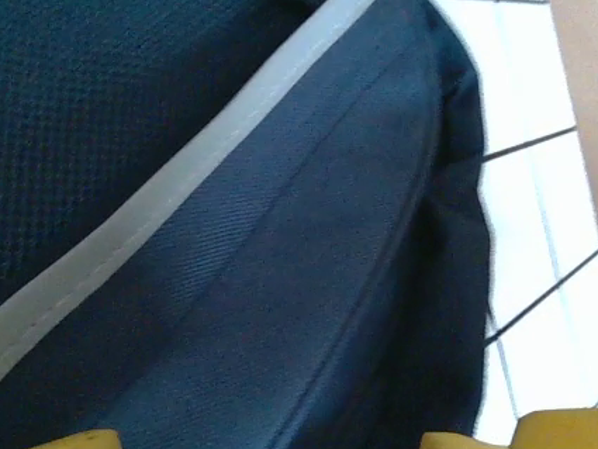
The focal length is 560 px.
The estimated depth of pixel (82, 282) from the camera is 106 mm.
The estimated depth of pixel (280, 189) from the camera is 144 mm.
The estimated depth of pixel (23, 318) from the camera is 97 mm.
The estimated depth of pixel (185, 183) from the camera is 125 mm.
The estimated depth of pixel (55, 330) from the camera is 101 mm.
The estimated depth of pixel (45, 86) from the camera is 110 mm.
